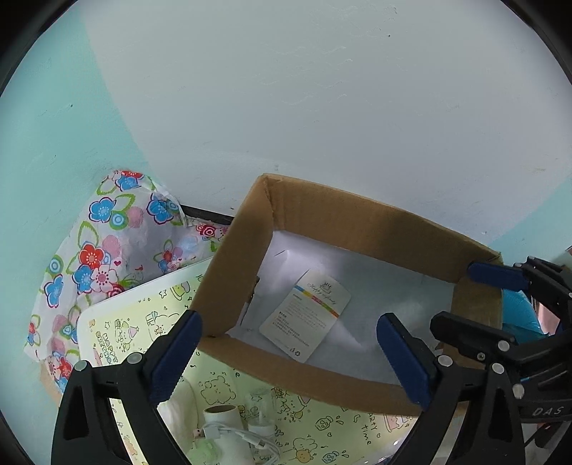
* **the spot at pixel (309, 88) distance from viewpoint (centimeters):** 17.5
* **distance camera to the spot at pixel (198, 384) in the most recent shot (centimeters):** 25.3
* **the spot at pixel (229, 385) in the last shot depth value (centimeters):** 25.3
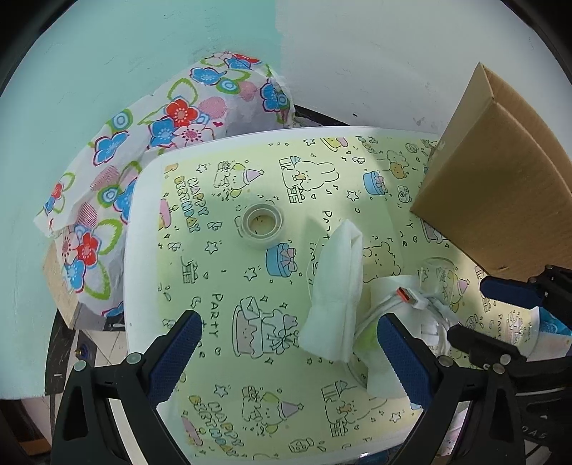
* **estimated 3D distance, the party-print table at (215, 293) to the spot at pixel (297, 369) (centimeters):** 10.6
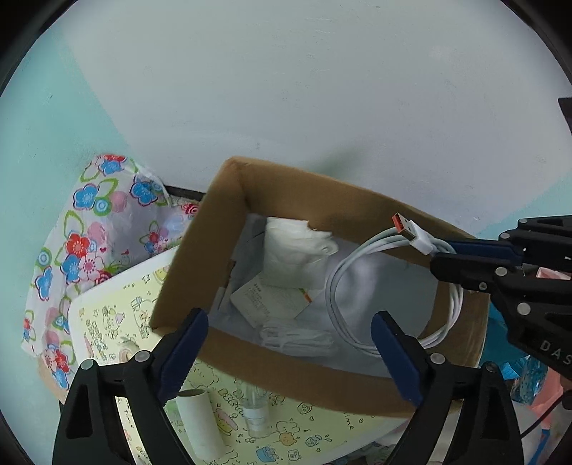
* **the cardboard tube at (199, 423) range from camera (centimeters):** 19.7
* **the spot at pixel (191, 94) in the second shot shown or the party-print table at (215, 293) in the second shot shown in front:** party-print table at (215, 293) in the second shot shown
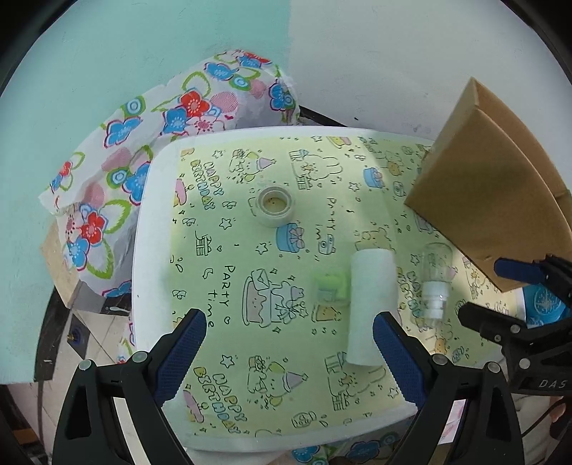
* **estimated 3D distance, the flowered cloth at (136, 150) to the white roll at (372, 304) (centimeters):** 41.3
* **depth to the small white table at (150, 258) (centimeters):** 21.1
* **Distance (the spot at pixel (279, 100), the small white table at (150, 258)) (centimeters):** 42.1
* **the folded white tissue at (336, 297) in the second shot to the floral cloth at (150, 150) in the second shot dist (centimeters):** 37.6
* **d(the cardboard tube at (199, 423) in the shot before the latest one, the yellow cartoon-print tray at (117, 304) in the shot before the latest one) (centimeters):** 22.4
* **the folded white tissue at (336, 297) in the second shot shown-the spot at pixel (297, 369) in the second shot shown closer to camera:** folded white tissue at (336, 297) in the second shot shown
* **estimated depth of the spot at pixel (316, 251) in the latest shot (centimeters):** 22.3
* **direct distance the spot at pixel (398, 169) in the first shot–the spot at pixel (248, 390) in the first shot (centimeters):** 34.0
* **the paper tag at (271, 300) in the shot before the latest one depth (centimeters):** 25.5
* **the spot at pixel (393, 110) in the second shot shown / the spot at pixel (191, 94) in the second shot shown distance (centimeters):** 39.4
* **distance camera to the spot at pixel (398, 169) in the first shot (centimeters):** 22.6
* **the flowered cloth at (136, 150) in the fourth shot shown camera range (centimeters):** 29.1
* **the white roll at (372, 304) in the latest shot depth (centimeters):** 17.6
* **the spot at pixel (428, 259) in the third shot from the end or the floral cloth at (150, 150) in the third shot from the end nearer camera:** spot at pixel (428, 259) in the third shot from the end
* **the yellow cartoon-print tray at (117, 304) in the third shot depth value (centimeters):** 27.3
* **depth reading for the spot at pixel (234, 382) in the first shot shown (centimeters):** 25.4
